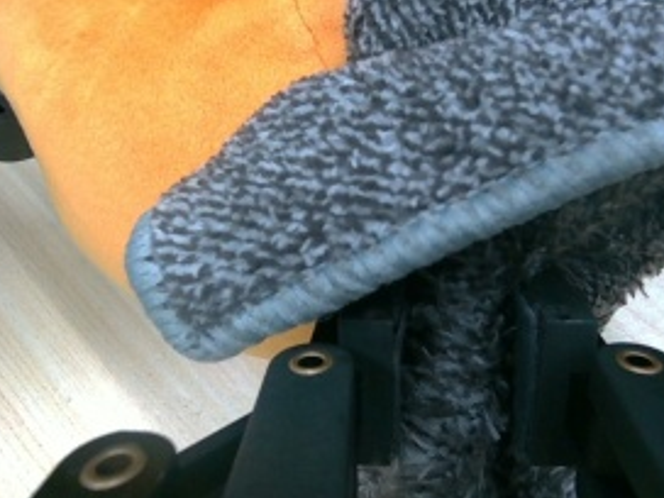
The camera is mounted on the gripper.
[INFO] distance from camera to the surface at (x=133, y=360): 18.1 cm
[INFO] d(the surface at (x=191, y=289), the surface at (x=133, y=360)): 12.2 cm
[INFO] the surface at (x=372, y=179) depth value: 6.8 cm
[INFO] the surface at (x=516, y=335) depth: 8.0 cm
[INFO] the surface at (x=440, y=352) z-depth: 8.1 cm
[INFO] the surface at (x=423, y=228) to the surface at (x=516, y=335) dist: 2.8 cm
